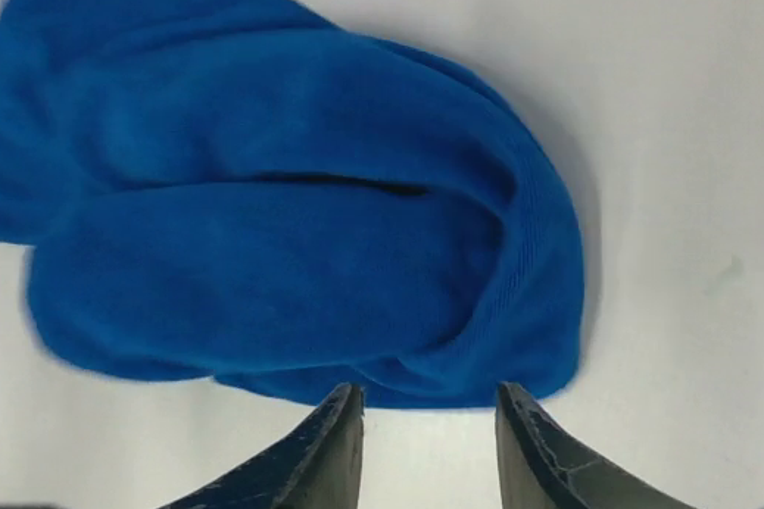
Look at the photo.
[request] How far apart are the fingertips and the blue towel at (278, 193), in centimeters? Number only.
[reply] 14.0
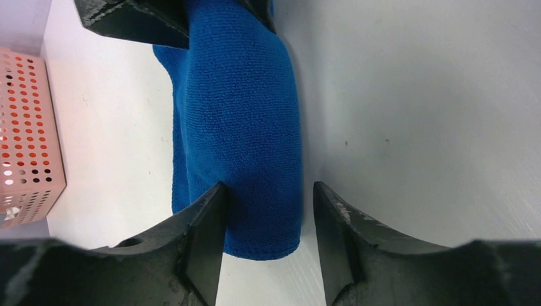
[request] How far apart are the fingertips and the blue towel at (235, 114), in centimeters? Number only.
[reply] 4.4
